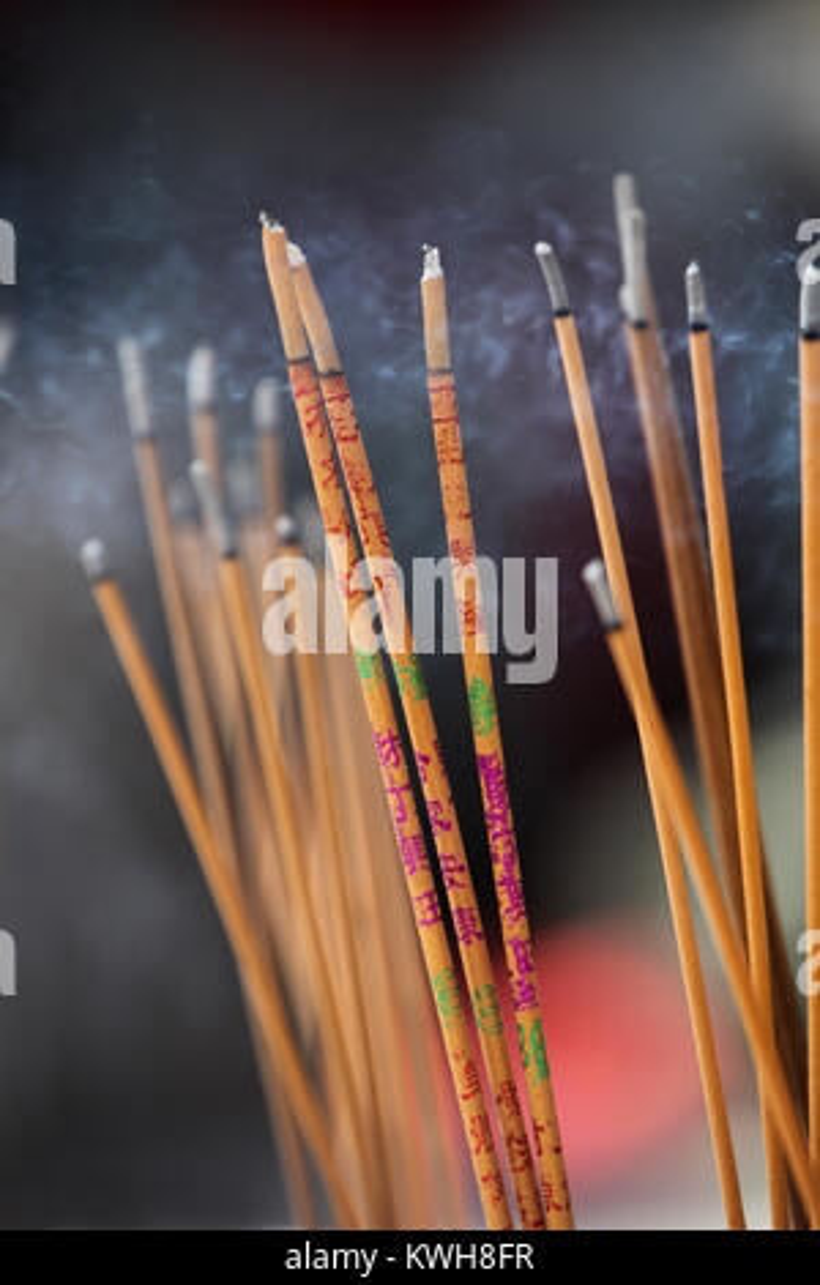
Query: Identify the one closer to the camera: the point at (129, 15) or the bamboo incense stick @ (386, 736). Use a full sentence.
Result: Checking the point at (129, 15) against the bamboo incense stick @ (386, 736), the one with less depth is the bamboo incense stick @ (386, 736).
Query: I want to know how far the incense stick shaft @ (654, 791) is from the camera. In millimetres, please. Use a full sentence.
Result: In this image, the depth of the incense stick shaft @ (654, 791) is roughly 444 mm.
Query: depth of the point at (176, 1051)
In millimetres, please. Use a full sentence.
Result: The distance from the camera to the point at (176, 1051) is 553 mm.
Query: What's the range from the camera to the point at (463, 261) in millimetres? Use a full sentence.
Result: Relative to the camera, the point at (463, 261) sits at a depth of 508 mm.
